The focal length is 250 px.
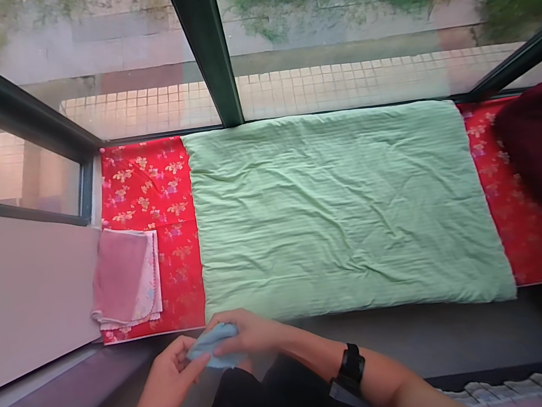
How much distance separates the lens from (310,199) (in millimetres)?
1080

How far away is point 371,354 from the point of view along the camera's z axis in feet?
1.44

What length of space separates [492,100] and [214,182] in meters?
1.58

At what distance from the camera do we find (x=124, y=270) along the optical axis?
1011 mm

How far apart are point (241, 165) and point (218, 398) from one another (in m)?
0.80

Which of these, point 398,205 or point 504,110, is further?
point 504,110

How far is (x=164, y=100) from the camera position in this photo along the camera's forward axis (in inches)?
47.21

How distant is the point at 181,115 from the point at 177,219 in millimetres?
490

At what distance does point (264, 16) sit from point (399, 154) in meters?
1.92

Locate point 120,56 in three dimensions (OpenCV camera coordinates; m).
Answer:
(-1.284, -1.254, 2.134)

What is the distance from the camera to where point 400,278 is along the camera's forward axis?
0.95 meters

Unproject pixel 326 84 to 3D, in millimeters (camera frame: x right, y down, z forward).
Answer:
(275, -587, 1236)

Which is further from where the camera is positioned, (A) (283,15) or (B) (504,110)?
(A) (283,15)

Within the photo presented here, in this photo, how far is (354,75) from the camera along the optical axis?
1.27m

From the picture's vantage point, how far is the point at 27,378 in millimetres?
799

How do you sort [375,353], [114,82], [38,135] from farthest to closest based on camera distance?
[114,82]
[38,135]
[375,353]

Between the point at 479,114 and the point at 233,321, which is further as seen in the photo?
the point at 479,114

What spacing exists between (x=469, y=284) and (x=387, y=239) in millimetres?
321

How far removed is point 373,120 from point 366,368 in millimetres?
1005

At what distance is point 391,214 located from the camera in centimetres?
103.7

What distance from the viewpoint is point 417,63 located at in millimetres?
1340

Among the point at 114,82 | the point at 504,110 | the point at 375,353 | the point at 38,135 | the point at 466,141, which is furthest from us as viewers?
the point at 114,82

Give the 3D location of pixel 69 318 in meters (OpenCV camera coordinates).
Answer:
(-0.723, 0.412, 0.900)
